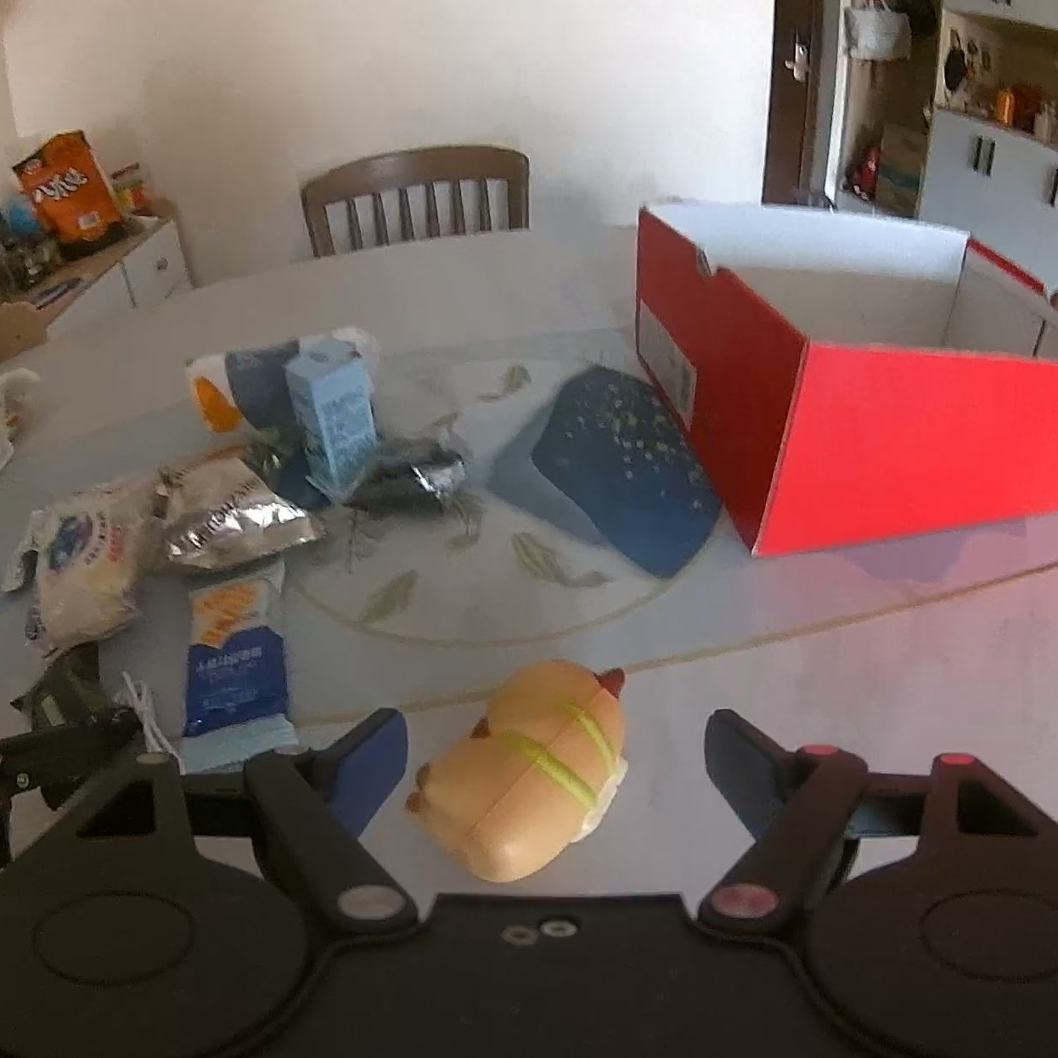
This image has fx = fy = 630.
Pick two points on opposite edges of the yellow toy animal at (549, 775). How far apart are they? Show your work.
Physical size ≈ 4.6 cm
Edges: (486, 712), (597, 823)
Apparent size = √((597 − 486)² + (823 − 712)²) = 157 px
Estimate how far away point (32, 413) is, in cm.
43.2
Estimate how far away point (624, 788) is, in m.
0.206
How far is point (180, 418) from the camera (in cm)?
39.2
